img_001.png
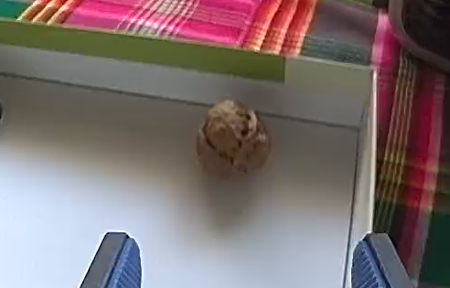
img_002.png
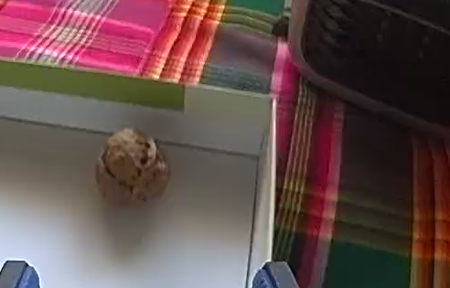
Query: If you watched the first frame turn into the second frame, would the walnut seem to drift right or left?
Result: left
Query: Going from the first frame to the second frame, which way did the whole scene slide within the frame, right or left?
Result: left
